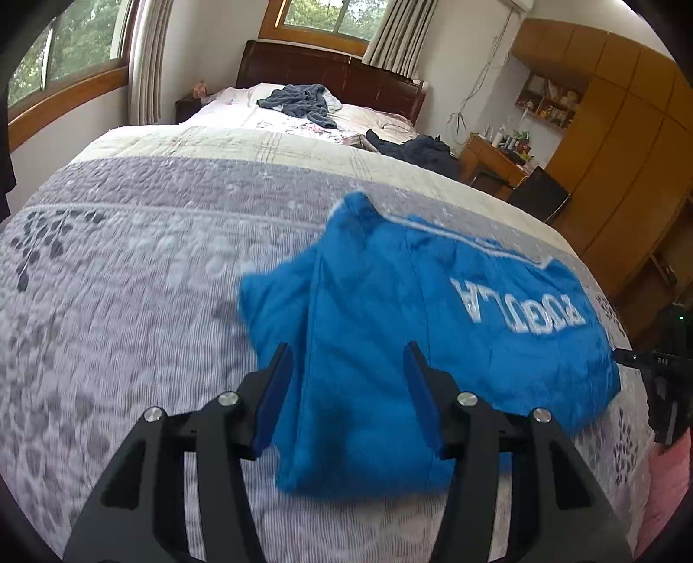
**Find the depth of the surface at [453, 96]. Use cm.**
about 216.3 centimetres

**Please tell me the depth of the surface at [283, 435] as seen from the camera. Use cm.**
about 12.5 centimetres

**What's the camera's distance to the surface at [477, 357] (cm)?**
about 17.1 centimetres

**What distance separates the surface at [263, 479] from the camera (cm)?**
about 13.0 centimetres

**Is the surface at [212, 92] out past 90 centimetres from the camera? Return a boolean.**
true

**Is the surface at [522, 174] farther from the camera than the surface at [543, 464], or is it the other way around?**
the surface at [522, 174]

